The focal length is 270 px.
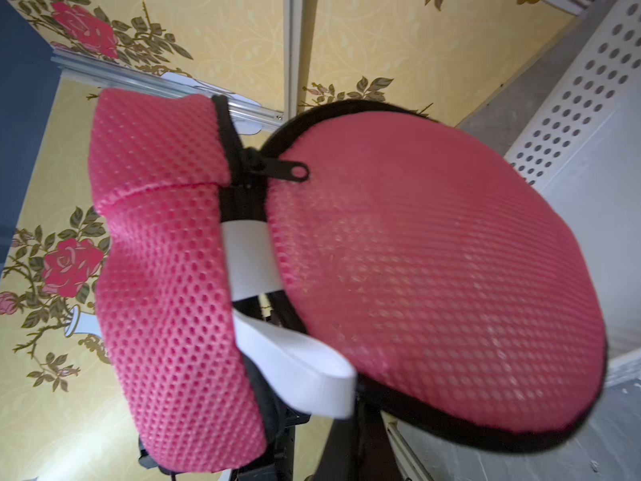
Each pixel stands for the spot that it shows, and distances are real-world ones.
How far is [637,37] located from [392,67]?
0.39 m

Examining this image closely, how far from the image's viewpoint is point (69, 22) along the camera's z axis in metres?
0.64

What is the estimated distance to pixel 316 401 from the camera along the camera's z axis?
0.250 ft

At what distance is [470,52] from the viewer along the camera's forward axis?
46.3 centimetres

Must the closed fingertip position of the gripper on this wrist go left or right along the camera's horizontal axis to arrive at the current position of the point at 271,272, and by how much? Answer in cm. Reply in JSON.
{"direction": "left", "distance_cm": 2.8}

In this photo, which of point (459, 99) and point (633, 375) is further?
point (459, 99)

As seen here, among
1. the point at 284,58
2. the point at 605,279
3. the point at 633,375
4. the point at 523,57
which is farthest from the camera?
the point at 284,58

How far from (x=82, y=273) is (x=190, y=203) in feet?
2.53

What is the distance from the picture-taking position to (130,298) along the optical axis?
0.10m

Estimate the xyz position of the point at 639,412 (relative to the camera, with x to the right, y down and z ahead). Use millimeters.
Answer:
(297, 150, 214)

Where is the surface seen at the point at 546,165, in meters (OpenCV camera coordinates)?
(0.301, -0.093, 0.325)

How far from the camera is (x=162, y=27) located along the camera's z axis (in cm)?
59.3

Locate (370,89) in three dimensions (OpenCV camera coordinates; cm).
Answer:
(12.0, -32.5, 61.7)

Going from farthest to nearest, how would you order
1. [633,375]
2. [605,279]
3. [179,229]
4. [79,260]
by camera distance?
[79,260] > [605,279] > [633,375] > [179,229]

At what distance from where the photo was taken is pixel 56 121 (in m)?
0.70

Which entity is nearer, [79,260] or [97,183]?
[97,183]

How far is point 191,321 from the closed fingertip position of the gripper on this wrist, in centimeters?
6.0

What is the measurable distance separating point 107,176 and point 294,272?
7.4cm

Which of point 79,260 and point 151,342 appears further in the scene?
point 79,260

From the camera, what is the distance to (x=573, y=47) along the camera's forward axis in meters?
0.35

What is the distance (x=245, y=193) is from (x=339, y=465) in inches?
3.25

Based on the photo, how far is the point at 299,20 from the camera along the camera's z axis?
463 mm

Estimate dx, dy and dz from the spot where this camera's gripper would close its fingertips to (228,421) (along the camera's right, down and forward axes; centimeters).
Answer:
(-4.5, 1.0, 0.8)

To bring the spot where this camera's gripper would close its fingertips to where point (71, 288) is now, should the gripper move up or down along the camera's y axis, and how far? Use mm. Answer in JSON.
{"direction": "down", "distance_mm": 50}

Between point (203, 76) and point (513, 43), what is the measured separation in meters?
0.68

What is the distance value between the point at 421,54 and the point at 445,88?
98 mm

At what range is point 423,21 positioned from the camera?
1.432ft
